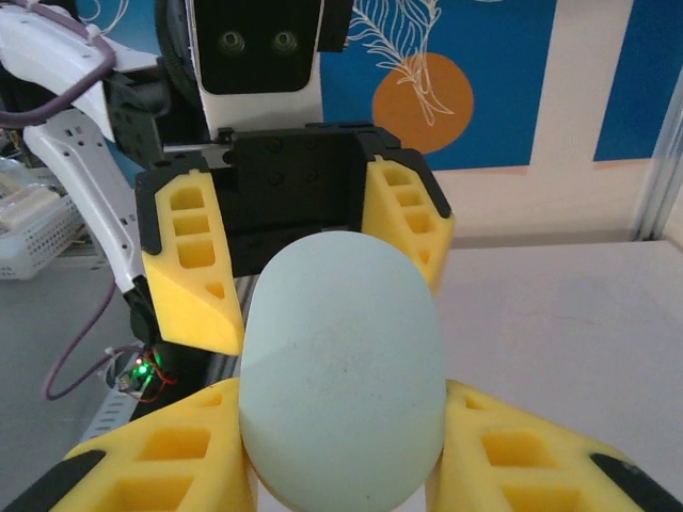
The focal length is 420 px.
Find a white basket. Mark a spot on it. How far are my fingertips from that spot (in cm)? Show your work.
Where the fingertips would meet: pixel (345, 406), depth ≈ 9.4 cm
White basket: pixel (41, 239), depth ≈ 75.8 cm
Ahead = object depth − fingertip depth = 75.8 − 9.4 = 66.4 cm
Right of the fingertips ≈ -54.5 cm
Down from the fingertips ≈ -6.1 cm
Total distance = √(ahead² + right² + down²) = √(66.4² + (-54.5)² + (-6.1)²) = 86.1 cm
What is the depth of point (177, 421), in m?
0.07
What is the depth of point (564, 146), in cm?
70.3
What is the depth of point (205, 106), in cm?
17.1
